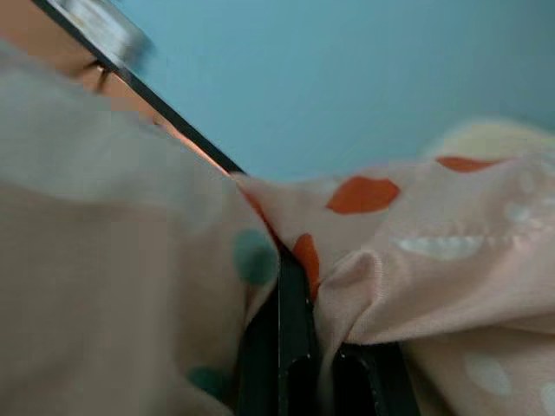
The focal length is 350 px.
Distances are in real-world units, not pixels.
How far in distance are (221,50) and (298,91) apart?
0.364 ft

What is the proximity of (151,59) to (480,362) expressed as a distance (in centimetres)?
51.4

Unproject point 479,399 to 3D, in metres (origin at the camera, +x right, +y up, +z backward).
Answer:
(0.040, -0.039, -0.070)

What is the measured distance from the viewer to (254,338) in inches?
2.69

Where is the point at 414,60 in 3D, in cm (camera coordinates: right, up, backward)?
(15.0, 15.8, -38.5)

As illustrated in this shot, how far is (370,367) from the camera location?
2.47 inches

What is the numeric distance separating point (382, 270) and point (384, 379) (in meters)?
0.019

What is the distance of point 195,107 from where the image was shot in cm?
48.5

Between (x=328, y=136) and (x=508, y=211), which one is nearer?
(x=508, y=211)

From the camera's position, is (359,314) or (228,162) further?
(228,162)

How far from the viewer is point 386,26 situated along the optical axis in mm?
378

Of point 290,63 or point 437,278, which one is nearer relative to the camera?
point 437,278

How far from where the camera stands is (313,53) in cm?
41.0

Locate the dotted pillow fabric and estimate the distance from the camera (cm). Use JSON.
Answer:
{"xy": [416, 251], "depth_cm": 7.0}

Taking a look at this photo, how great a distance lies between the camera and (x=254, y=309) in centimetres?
7.3

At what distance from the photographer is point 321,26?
39.5 centimetres

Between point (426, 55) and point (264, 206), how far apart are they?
14.42 inches

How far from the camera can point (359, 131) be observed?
434 millimetres
